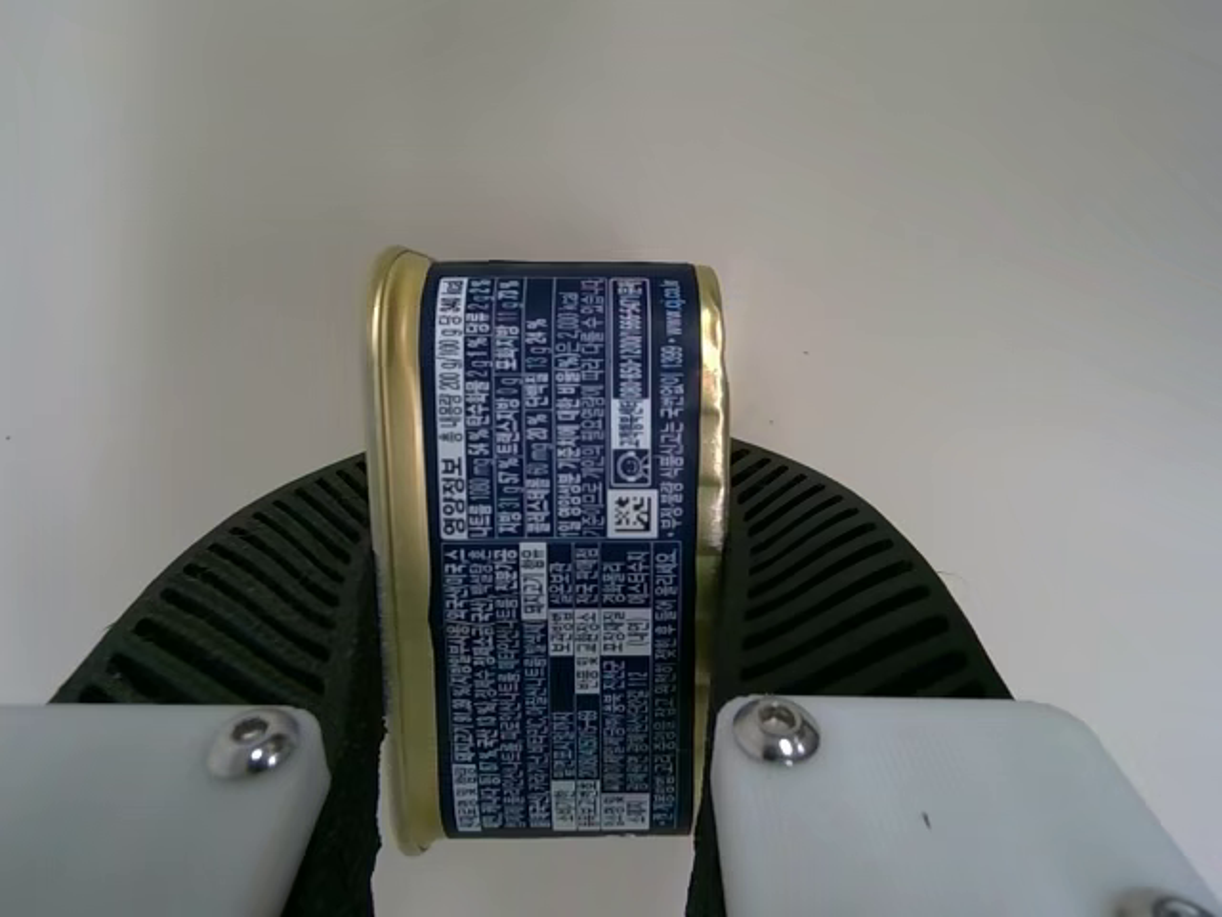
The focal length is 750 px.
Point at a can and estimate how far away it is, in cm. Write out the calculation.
Pixel: (562, 574)
Opposite edges: (545, 261), (556, 834)
Span in the image = sqrt((556 - 545)**2 + (834 - 261)**2) = 573 px
Real span ~ 8.1 cm
Depth = focal length * real span / span in the image = 750 * 8.1 / 573 = 10.6 cm
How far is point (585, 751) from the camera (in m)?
0.10
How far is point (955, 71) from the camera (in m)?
0.17
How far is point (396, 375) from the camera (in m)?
0.10
